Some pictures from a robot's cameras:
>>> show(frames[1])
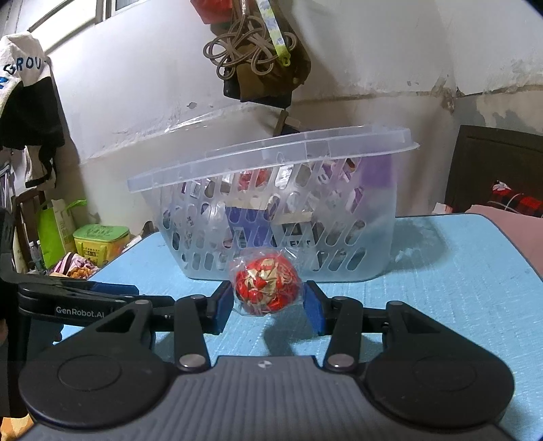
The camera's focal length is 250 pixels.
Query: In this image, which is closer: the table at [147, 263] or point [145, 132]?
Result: The table at [147, 263].
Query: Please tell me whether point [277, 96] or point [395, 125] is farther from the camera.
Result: Point [395, 125].
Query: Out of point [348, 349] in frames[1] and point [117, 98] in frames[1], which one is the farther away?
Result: Point [117, 98] in frames[1].
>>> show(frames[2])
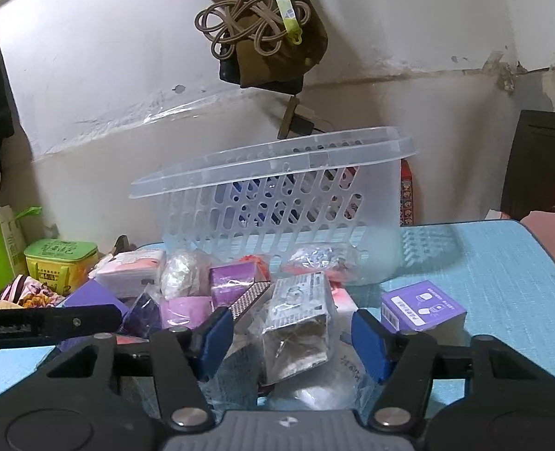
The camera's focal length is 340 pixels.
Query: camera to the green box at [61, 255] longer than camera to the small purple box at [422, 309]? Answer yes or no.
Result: Yes.
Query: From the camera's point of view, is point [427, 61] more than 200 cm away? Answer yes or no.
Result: No.
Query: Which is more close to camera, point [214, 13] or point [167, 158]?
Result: Point [214, 13].
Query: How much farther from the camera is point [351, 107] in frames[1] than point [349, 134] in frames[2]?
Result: 46.7 cm.
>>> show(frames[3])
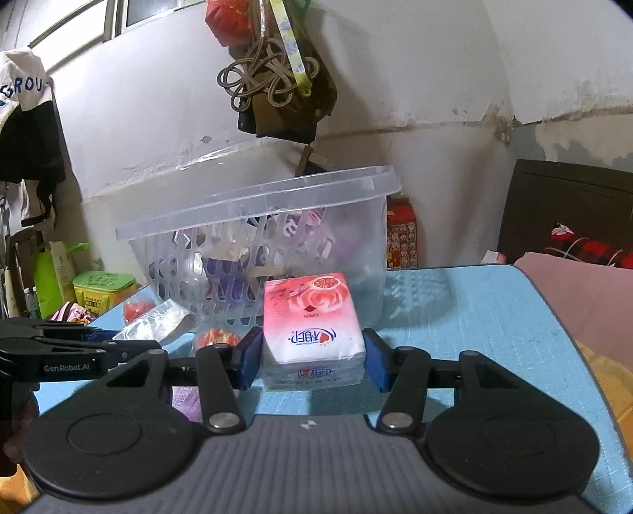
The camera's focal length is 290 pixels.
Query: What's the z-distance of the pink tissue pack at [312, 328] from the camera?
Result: About 13.3 cm.
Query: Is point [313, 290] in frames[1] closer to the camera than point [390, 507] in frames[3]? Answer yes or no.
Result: No.
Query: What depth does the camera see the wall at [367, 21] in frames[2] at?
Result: About 93.4 cm.
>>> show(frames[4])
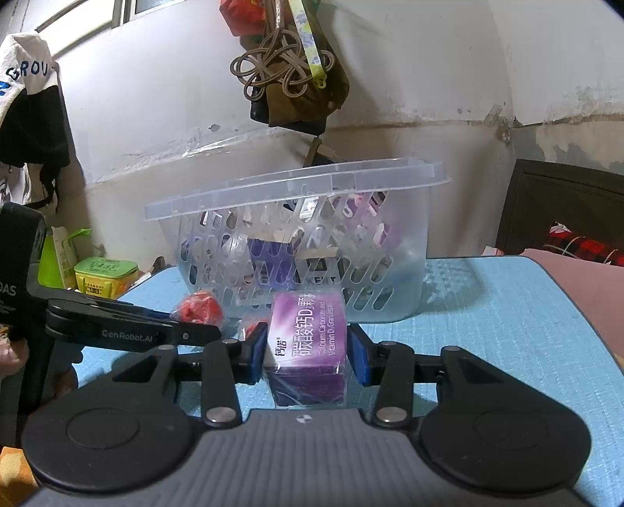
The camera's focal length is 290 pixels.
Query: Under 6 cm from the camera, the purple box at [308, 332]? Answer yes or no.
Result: No.
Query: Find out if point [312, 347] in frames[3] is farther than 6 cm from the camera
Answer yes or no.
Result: Yes.
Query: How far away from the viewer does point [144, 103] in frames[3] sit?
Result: About 85.1 cm.
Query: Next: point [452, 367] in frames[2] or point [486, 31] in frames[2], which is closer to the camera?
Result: Point [452, 367] in frames[2].
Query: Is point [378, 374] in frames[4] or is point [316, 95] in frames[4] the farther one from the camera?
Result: Point [316, 95] in frames[4].
